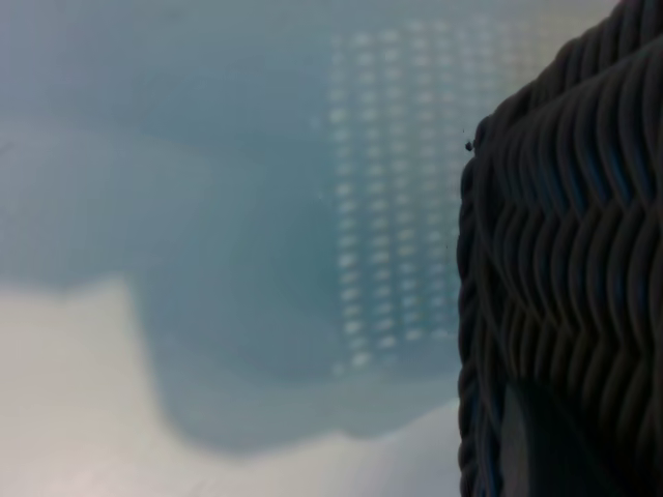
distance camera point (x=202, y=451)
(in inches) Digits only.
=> 6.4
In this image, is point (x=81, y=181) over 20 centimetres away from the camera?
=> no
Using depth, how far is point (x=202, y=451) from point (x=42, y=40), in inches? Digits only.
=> 4.8
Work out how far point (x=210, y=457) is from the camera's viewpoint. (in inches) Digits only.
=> 6.4
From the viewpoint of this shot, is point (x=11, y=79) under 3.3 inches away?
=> no
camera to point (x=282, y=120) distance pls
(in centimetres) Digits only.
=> 16.7
